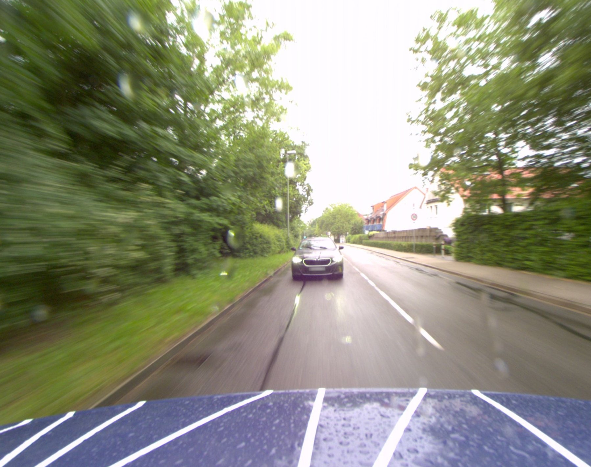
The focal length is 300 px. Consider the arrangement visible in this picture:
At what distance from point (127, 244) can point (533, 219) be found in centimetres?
1187

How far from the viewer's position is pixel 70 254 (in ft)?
14.3

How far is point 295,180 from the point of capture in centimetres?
3087

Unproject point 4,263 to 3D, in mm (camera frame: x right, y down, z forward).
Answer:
(-2535, 269, 2890)

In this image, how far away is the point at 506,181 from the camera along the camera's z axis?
12.7m

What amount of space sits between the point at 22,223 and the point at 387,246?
32.5 meters

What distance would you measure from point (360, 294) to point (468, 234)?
892 cm

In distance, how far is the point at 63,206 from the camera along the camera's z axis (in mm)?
4548

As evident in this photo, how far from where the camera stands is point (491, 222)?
39.6ft

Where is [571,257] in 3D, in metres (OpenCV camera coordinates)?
(8.17, 0.71, 8.09)

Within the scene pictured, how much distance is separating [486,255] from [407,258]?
7481 mm

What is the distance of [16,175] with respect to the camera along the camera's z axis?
12.2ft

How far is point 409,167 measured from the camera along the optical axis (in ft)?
58.3

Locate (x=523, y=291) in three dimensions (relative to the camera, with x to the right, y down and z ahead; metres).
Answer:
(6.16, 1.57, 7.48)

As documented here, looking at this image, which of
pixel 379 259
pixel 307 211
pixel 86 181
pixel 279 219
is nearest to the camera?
pixel 86 181

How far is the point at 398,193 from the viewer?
66487 millimetres

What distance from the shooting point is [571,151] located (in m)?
11.5

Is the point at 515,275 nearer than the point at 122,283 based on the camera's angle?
No

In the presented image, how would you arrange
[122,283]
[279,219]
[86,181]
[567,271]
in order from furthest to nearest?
[279,219] > [567,271] > [86,181] > [122,283]

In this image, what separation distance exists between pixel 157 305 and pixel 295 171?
1004 inches

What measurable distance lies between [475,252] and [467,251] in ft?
1.61

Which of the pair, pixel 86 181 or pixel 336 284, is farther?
pixel 336 284

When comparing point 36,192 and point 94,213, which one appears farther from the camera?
point 94,213
